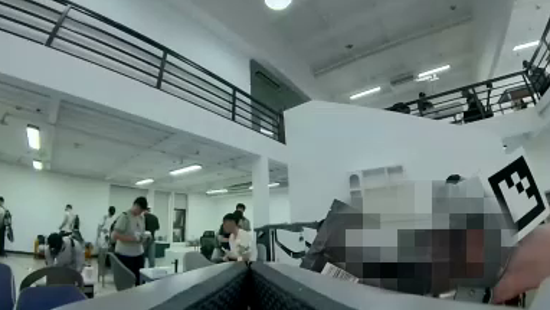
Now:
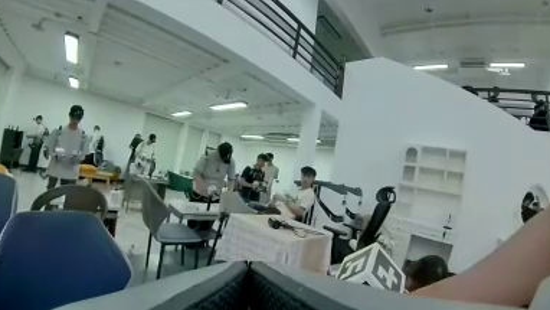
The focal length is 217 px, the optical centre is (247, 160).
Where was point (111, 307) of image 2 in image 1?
on the gripper
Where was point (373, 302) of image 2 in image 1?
on the gripper
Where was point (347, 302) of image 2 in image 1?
on the gripper
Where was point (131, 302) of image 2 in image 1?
on the gripper
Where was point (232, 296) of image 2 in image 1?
on the gripper
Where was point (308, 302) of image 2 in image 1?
on the gripper
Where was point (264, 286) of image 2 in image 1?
on the gripper
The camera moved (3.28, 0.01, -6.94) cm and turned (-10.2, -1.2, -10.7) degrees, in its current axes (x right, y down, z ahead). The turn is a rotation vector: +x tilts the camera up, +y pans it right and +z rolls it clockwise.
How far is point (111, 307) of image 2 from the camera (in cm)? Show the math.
In image 1: it moves with the camera, so can't triangulate
Depth ~ 6.3 cm
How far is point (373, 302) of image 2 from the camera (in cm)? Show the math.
In image 1: it moves with the camera, so can't triangulate
Depth ~ 6.5 cm
